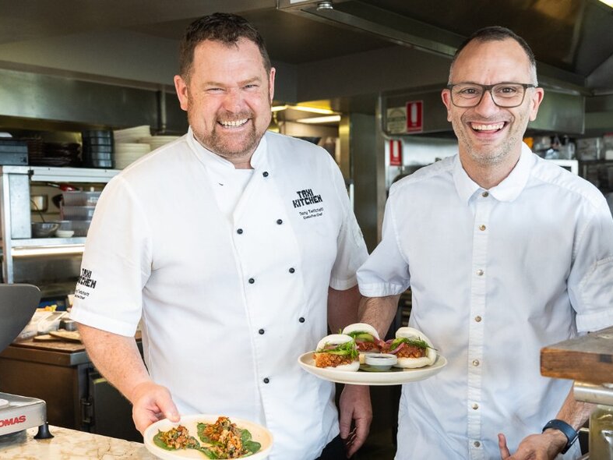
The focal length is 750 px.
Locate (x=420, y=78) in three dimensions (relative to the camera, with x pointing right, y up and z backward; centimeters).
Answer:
(82, 109, -536)

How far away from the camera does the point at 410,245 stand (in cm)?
203

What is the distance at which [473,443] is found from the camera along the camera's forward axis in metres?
1.87

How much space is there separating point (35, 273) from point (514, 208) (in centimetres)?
362

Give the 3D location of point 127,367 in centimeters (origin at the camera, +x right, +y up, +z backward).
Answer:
(-43, -33, -181)

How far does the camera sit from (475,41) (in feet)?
5.98

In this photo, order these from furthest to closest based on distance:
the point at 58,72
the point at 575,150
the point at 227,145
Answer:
the point at 575,150
the point at 58,72
the point at 227,145

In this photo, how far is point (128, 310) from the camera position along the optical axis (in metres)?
1.89

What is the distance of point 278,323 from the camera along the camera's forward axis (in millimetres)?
2029

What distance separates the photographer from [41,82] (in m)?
5.01

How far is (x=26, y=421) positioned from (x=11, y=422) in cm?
4

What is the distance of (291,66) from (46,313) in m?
3.40

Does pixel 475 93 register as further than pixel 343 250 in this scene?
No

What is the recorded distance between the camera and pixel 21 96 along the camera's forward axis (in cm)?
491

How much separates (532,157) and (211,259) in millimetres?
874

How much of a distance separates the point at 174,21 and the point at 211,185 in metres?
3.02

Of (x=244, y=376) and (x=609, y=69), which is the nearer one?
(x=244, y=376)

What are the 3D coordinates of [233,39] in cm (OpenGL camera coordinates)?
(-19, 49, -192)

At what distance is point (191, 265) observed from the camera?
76.9 inches

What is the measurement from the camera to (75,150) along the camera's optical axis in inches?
183

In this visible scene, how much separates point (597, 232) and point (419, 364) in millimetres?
519

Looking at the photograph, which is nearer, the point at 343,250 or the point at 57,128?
the point at 343,250

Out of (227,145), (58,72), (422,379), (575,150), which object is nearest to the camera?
(422,379)
